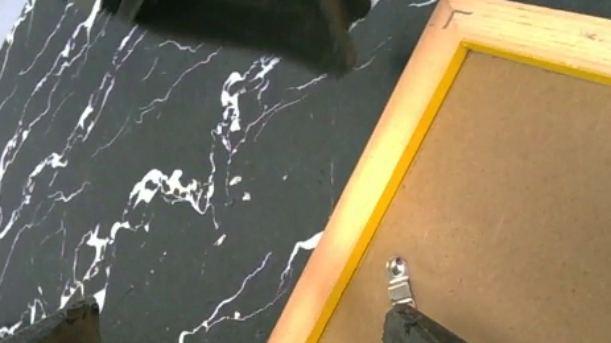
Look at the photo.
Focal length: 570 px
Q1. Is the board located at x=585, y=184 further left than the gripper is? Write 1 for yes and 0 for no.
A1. 0

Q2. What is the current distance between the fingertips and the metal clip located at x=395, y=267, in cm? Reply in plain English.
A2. Distance from the claw tips to the metal clip located at x=395, y=267 is estimated at 7.0 centimetres.

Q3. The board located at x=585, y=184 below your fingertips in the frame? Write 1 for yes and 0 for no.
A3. 0.

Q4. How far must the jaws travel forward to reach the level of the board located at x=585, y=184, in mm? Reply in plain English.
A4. Projected onto the approach axis, the distance from the fingertips to the board located at x=585, y=184 comes to 33 millimetres.

